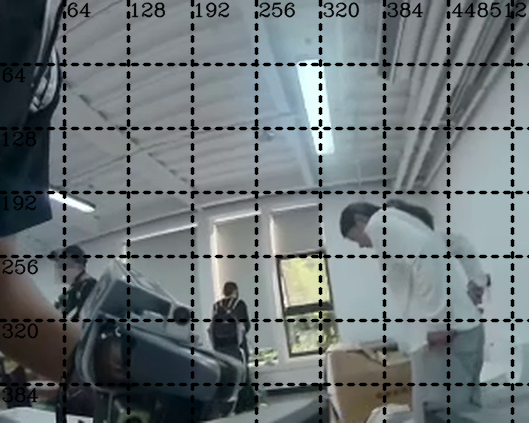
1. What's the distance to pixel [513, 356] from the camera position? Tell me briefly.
Roughly 2.8 ft.
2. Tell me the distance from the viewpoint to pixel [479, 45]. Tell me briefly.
It's roughly 4.1 ft from the lens.
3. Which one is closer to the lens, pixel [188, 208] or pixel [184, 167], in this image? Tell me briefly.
The closer one is pixel [184, 167].
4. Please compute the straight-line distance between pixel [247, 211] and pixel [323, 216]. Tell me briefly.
Best guess: 3.4 ft.
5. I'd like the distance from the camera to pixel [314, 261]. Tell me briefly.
Approximately 11.3 ft.
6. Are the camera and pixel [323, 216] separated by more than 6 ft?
Yep
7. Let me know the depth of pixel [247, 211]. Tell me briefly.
Pixel [247, 211] sits about 12.6 ft away.
